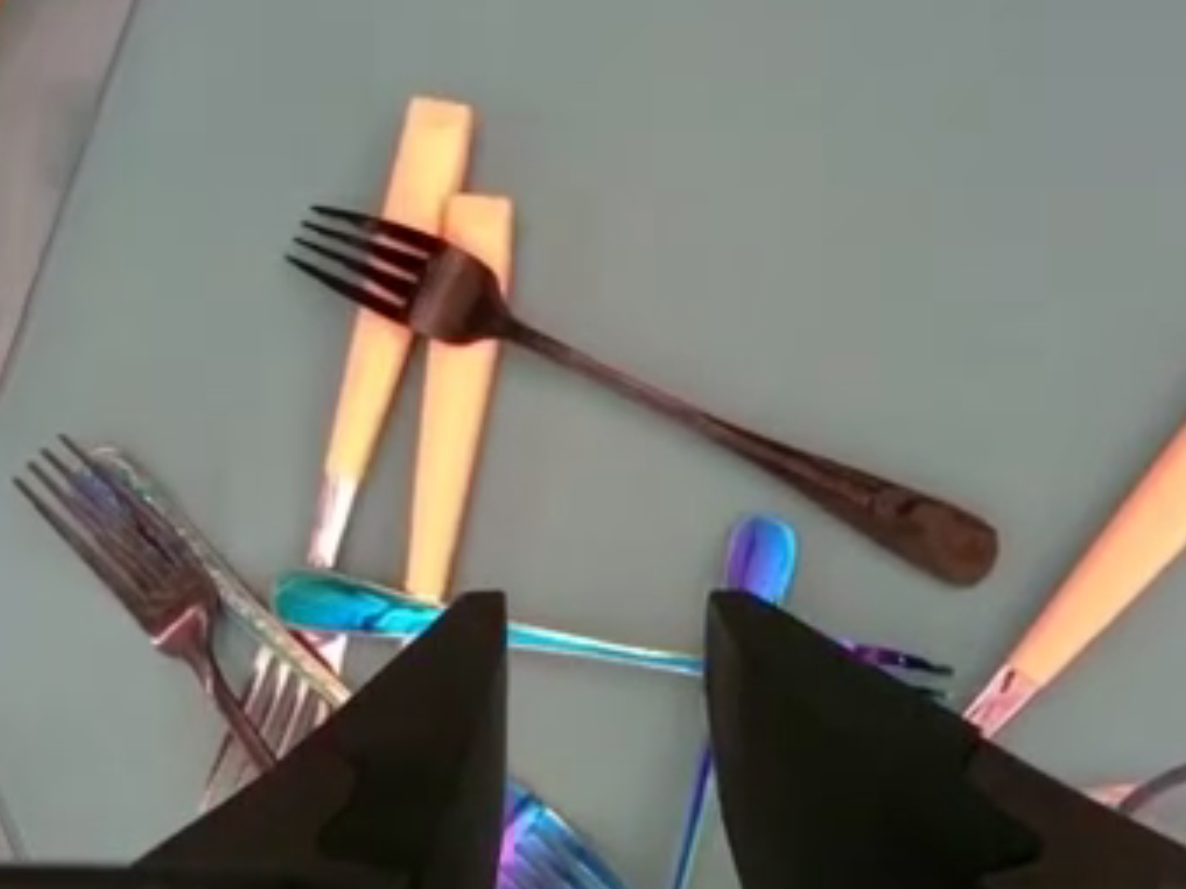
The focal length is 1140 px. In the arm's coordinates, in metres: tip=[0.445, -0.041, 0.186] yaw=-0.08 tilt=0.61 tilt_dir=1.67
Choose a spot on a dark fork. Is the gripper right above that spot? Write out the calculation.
Dark fork: pixel (795, 470)
Spot straight below the gripper: (631, 692)
Gap right in the image ≈ 0.044 m
Gap up in the image ≈ 0.055 m
Image right, in the arm's axes = (cos(yaw), sin(yaw)) = (cos(-0.08), sin(-0.08)) = (0.997, -0.080)
Image up, in the arm's axes = (-sin(yaw), cos(yaw)) = (0.080, 0.997)
Move = gap right · image right + gap up · image up = 0.044 · (0.997, -0.080) + 0.055 · (0.080, 0.997) = (0.048, 0.051) m
New position = tip + move = (0.445, -0.041) + (0.048, 0.051) = (0.493, 0.010) m
Length of the move = √(0.048² + 0.051²) = 0.070 m
Lined up (within 0.02 m)? 0.070 ≥ 0.02, so no
